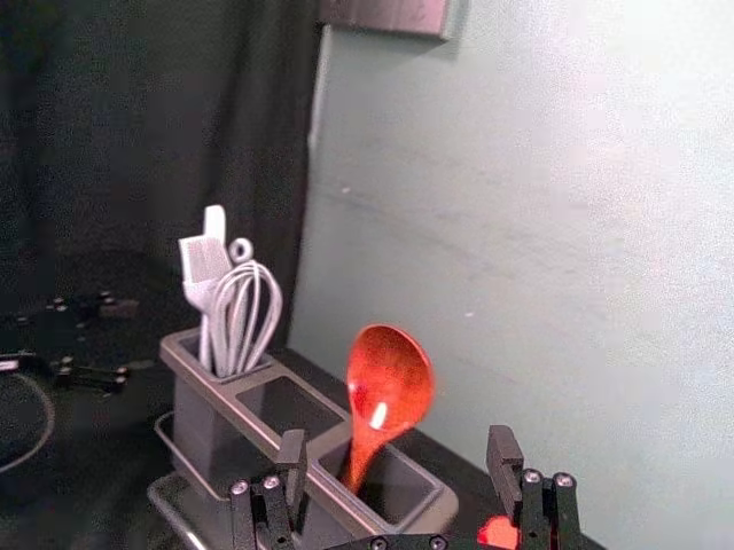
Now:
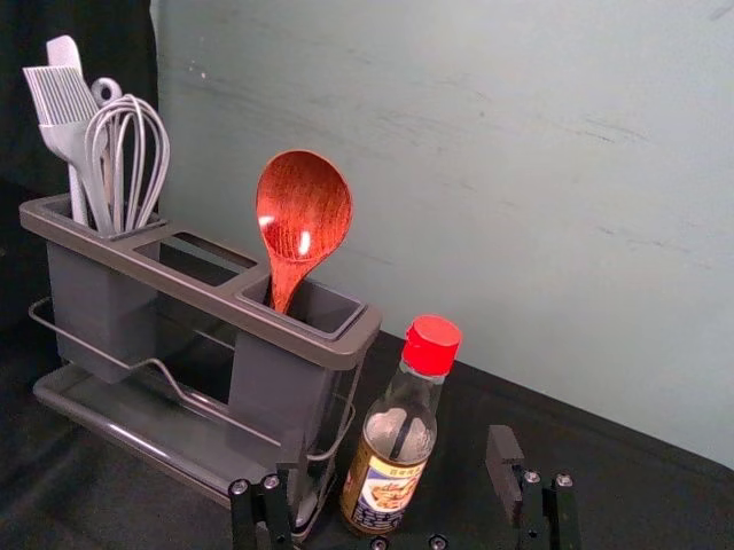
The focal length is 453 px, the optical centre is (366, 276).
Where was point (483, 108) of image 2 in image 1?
[621, 234]
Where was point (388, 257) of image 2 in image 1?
[508, 377]
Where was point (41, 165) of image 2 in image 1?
hidden
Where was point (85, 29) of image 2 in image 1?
[257, 155]
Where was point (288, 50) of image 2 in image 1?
[422, 171]
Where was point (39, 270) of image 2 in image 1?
hidden
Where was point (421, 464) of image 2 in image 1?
out of view
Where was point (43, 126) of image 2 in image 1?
[185, 283]
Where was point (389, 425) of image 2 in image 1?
out of view
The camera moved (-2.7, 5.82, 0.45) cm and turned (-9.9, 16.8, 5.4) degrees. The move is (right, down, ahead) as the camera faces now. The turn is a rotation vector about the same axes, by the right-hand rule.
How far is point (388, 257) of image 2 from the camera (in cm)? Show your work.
Same point in image 1: (508, 377)
Lens distortion: small
With the camera's turn undone = (508, 377) rotated by (9.9, -16.8, -5.4) degrees = (374, 287)
Disparity in y = 287 - 257 = 30 px
Pixels from centre = 287 - 276 = 11 px
Depth = (focal length * move down - pixels from centre * move ahead) / disparity = (453 * 5.82 - 11 * 0.45) / 30 = (2636.46 - 4.95) / 30 = 2631.51 / 30 = 87.7 cm
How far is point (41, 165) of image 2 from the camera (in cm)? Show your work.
Same point in image 1: hidden, so can't triangulate
Depth by eye ~ 81.3 cm
